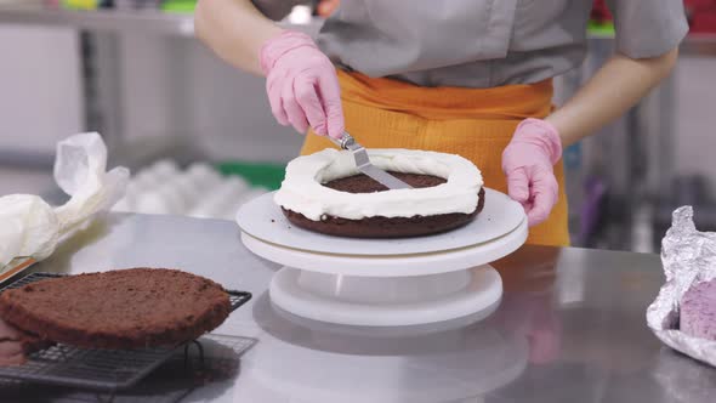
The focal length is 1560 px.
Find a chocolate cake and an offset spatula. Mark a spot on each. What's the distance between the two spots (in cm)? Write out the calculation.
Chocolate cake: pixel (381, 221), depth ≈ 150.6 cm
Offset spatula: pixel (367, 164), depth ≈ 161.9 cm
Offset across the image ≈ 5.9 cm
Depth offset = 161.9 - 150.6 = 11.3 cm
Distance = √(offset across the image² + depth offset²) = √(5.9² + 11.3²) = 12.7 cm
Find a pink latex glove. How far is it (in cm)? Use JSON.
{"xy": [533, 168], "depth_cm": 176.9}
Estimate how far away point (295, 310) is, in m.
1.544
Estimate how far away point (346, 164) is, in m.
1.642
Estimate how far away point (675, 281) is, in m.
1.530
